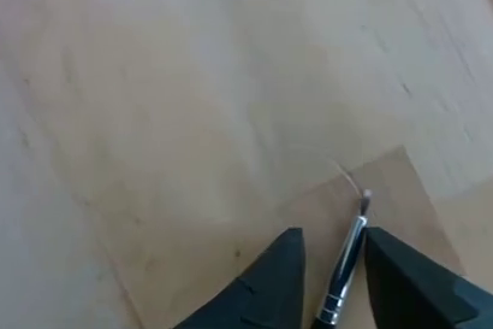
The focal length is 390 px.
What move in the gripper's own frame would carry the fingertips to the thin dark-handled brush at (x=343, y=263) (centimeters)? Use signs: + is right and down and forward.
[0.0, 0.2, -0.5]

